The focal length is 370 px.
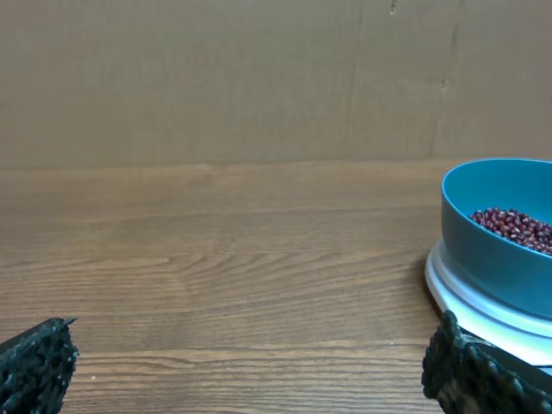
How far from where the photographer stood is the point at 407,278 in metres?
0.37

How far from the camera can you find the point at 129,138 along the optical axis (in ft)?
1.91

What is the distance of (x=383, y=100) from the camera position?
583 millimetres

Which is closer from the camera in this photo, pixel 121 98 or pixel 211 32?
pixel 211 32

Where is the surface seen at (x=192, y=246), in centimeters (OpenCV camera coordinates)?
(-9.2, 4.4, 40.7)

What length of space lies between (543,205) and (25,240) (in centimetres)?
54.3

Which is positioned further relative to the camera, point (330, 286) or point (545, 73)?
point (545, 73)

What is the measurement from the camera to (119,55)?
51.9 cm

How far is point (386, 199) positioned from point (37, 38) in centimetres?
52.9

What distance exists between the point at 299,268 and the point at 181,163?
318 millimetres

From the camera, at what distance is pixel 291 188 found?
0.53m

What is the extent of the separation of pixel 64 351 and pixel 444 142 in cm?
64.4

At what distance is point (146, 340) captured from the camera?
0.969ft

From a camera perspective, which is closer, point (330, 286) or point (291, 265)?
point (330, 286)

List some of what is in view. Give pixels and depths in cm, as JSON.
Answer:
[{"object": "plain tan wall", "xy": [231, 79], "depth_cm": 55.0}]

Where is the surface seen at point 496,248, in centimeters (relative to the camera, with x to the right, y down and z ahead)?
(14.8, 2.8, 25.8)

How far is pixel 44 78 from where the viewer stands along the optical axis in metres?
0.53

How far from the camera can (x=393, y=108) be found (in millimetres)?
591
